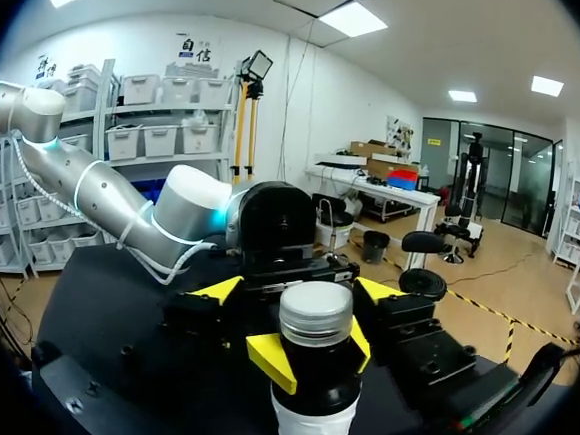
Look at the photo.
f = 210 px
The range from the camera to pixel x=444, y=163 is 4.27 m.
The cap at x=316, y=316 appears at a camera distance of 0.08 m.
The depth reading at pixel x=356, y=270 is 0.20 m.
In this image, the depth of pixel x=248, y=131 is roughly 2.13 m.
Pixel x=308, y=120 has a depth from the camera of 2.55 m.
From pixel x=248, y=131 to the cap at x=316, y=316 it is 2.32 m.
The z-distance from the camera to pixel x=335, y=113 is 2.77 m.
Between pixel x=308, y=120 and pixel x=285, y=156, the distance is 0.60 m.
